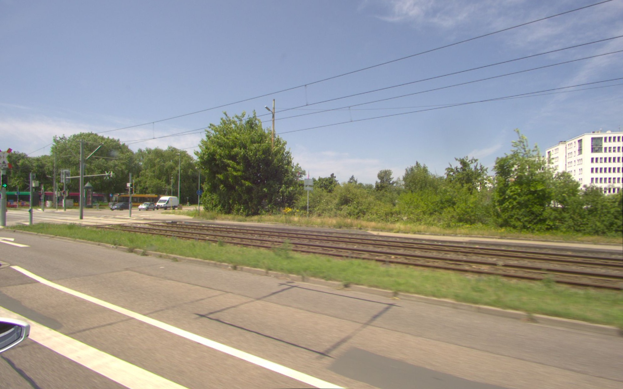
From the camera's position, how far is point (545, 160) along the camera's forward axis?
17.7 metres

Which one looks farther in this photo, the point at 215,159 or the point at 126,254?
the point at 215,159

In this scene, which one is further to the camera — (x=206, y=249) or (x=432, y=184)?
(x=432, y=184)

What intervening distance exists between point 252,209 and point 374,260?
23505mm

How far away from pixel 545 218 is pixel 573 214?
1255 mm

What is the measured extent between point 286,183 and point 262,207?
3255 millimetres

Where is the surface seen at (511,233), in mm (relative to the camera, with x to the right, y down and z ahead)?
(11450, 1826, 18297)

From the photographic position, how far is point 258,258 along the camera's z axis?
8.29m

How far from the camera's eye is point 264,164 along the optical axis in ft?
96.6

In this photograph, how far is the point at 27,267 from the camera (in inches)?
280

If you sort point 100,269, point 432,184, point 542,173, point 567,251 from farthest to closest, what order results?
point 432,184, point 542,173, point 567,251, point 100,269

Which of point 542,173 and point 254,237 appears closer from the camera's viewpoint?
point 254,237

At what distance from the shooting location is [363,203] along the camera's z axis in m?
25.3

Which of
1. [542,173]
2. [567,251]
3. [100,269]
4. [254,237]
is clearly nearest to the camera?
[100,269]

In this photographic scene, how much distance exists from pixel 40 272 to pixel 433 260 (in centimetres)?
1020

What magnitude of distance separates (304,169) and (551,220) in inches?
780

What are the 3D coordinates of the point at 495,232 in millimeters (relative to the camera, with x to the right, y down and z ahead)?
(10477, 1770, 18206)

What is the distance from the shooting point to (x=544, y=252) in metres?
12.1

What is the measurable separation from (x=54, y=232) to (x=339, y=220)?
16831 mm

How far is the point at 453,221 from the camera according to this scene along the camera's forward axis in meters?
21.2

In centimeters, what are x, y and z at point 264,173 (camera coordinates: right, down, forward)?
(-443, -247, 2989)

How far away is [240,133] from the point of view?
101 feet

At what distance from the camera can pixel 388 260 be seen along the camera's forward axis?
938 cm
